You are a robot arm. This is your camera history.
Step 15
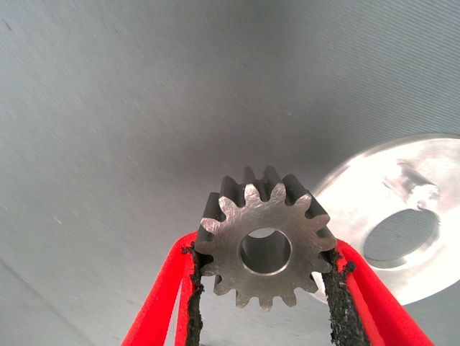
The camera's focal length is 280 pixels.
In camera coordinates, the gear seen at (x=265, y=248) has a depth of 92 mm.
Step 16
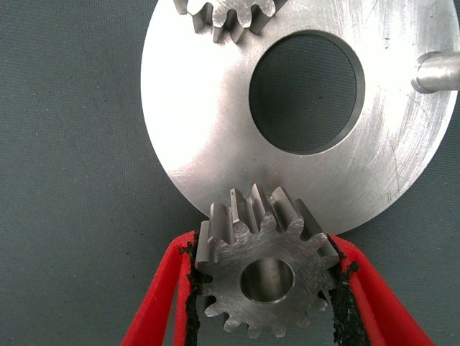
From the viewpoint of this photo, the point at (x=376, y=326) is 64 mm away.
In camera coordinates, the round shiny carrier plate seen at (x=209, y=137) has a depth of 117 mm.
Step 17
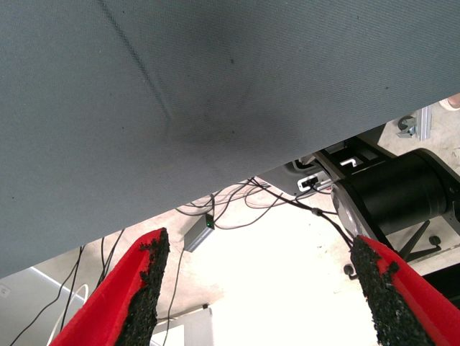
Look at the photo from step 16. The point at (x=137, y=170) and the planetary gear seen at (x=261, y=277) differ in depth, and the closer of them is the planetary gear seen at (x=261, y=277).
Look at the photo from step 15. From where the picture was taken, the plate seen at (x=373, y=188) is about 147 mm away.
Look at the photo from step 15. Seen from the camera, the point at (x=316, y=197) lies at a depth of 149 mm.
